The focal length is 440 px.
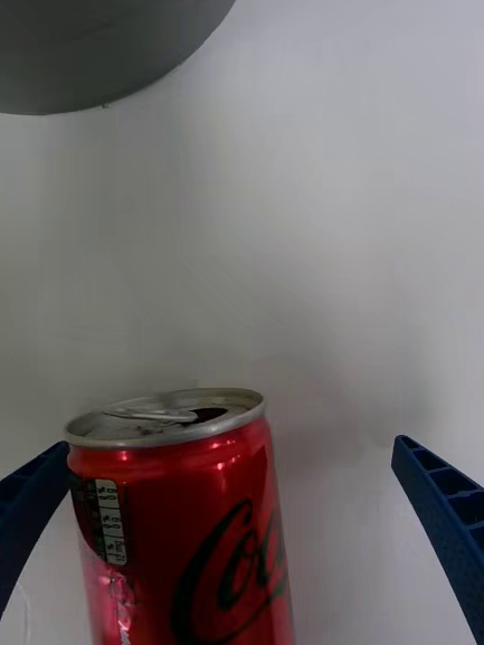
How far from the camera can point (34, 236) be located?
13.7 centimetres

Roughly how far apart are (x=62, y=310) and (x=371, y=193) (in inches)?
4.30

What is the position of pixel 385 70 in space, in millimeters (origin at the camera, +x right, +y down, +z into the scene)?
(48, -85, 149)

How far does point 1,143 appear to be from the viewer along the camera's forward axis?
0.135 metres

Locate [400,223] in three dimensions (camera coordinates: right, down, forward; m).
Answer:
(0.054, -0.034, 0.150)

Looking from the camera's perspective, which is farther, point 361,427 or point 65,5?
point 361,427

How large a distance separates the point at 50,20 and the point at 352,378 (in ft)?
0.422

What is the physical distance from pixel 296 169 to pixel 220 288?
4.7 cm

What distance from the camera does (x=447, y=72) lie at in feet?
0.496

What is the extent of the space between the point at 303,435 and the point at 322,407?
1.1cm

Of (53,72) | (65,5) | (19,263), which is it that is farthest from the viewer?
(19,263)

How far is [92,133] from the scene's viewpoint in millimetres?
138

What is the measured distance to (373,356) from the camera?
150 millimetres

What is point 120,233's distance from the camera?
140 millimetres

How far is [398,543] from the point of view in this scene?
153 millimetres

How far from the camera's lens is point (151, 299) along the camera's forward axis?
0.464 feet

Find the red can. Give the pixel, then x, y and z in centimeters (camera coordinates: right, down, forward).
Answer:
(184, 525), at (-1.2, 4.3, 9.1)

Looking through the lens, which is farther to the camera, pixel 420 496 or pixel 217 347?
pixel 217 347
